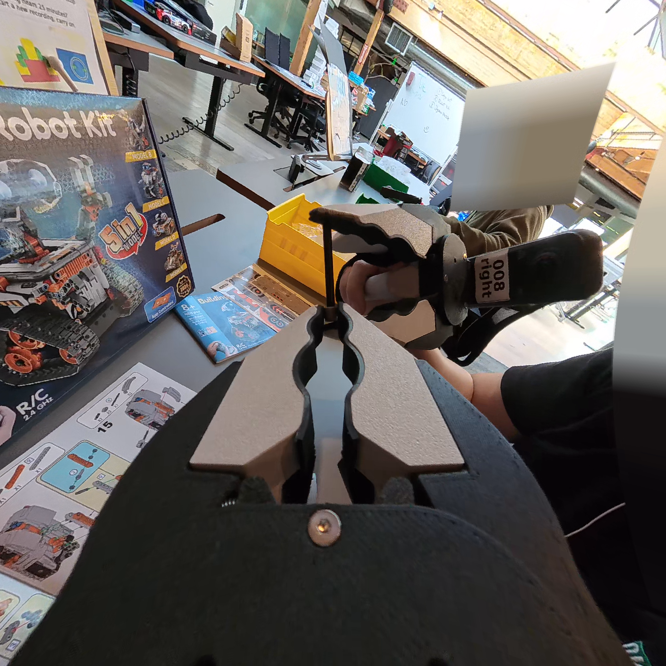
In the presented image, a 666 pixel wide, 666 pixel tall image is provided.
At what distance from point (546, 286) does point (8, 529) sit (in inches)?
16.48

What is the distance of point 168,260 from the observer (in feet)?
1.161

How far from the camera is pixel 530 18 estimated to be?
403.3 cm

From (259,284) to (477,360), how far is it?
238.6 centimetres

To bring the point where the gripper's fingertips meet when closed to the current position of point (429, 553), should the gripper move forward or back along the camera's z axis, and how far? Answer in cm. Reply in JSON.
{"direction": "back", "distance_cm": 10.6}

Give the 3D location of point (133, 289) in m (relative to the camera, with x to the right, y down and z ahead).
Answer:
(-0.221, -0.048, 0.309)

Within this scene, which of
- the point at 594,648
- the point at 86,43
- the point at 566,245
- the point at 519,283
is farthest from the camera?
the point at 86,43

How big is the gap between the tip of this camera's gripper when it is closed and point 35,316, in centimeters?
24.8

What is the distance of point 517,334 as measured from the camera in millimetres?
3377

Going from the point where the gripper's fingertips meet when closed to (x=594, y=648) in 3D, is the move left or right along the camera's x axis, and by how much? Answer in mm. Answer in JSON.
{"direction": "right", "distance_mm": 38}

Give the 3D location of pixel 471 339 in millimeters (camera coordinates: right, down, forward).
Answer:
(647, 32, 1308)

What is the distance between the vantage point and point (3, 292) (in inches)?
7.98

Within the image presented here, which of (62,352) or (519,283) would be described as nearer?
(519,283)

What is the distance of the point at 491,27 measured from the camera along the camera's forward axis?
4822 mm

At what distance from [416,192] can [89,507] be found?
7.938 ft

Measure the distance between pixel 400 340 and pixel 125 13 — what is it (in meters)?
2.697

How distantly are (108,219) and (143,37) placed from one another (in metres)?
2.211

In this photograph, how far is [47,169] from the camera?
215mm

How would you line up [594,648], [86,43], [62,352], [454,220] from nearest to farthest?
[594,648] → [62,352] → [86,43] → [454,220]

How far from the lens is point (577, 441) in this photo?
0.299 m

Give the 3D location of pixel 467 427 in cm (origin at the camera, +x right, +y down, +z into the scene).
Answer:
(3.5, 2.4, 7.2)

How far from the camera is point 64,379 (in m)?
0.256

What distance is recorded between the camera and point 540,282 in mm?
193

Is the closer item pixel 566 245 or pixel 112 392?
pixel 566 245

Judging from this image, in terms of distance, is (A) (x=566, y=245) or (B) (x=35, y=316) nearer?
(A) (x=566, y=245)

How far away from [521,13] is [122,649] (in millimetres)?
6727

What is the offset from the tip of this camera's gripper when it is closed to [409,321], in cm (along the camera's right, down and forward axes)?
(5.1, 0.7, 3.0)
